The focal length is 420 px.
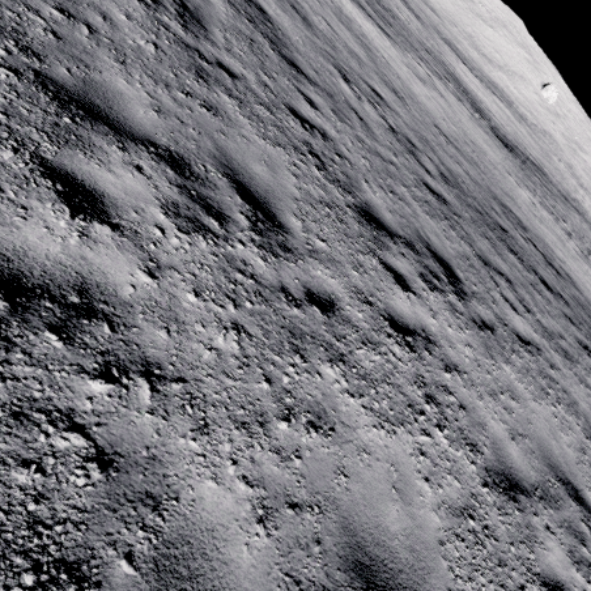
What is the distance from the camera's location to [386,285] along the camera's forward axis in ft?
18.3

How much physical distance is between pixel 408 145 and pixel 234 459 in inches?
399

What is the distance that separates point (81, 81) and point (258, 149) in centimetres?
208

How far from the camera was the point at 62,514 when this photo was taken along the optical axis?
2.03m

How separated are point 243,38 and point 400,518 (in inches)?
312

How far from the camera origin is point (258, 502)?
266cm

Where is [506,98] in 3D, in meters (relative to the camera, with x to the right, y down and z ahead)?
(28.48, -26.21, 55.82)

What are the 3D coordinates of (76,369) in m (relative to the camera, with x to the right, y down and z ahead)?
(-1.25, 0.44, 2.50)

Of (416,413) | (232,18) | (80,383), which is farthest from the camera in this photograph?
(232,18)

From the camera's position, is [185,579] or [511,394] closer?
[185,579]

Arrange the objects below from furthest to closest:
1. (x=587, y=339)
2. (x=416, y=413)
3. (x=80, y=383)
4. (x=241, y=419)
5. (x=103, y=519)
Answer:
(x=587, y=339) → (x=416, y=413) → (x=241, y=419) → (x=80, y=383) → (x=103, y=519)

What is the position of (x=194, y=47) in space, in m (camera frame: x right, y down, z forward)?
(-1.39, -3.44, 6.21)

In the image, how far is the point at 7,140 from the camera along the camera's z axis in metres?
3.20

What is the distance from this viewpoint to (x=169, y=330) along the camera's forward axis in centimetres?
306

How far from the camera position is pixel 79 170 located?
136 inches

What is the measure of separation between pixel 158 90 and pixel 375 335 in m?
3.65

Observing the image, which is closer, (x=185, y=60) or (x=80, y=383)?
(x=80, y=383)

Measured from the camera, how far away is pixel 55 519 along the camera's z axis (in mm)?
2003

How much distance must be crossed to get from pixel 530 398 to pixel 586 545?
218 cm

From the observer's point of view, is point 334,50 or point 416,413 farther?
point 334,50

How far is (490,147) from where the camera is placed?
2257 cm

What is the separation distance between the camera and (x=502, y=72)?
216ft

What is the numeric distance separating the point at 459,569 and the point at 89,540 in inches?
117
